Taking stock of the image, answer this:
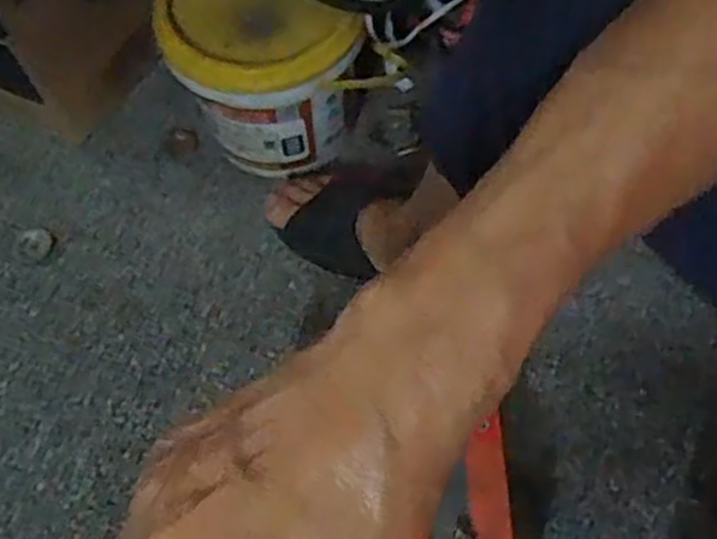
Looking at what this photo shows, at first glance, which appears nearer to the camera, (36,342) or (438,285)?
(438,285)

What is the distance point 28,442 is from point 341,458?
0.529 m

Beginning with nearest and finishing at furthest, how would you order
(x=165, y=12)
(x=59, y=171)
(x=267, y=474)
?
(x=267, y=474) < (x=165, y=12) < (x=59, y=171)

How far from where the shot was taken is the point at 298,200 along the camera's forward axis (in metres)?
0.706

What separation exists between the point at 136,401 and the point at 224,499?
0.490 meters

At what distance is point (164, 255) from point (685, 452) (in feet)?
1.579

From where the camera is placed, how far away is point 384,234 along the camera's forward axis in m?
0.605

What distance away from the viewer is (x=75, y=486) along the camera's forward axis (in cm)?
64.3

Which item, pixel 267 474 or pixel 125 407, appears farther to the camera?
pixel 125 407

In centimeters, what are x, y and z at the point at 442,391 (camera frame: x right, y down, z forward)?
(2.3, 3.3, 21.2)

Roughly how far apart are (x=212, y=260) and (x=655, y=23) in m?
0.548

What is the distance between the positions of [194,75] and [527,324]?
0.470m

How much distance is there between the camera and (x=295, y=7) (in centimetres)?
65.6

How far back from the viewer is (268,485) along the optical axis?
209mm

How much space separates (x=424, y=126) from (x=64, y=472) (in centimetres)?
45.5

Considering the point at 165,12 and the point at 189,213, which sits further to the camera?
the point at 189,213

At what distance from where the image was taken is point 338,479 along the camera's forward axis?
0.210m

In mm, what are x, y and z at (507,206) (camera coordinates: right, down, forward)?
(42, -18, 223)

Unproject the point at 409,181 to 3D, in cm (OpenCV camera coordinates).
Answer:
(5.0, -8.7, 77.0)

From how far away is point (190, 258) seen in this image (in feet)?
2.399

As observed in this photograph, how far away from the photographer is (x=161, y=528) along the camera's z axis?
208 millimetres

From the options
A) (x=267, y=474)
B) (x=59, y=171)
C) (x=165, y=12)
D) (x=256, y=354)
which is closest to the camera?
(x=267, y=474)

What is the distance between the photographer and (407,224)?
590mm
